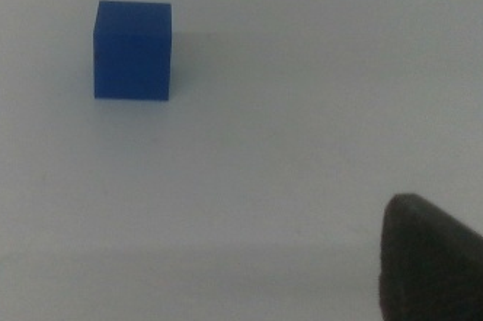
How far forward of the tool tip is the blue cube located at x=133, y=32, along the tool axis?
30 cm
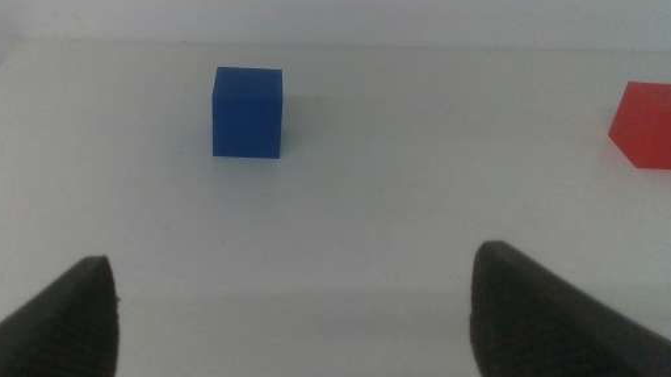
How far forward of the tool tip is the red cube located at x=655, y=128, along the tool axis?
31 cm
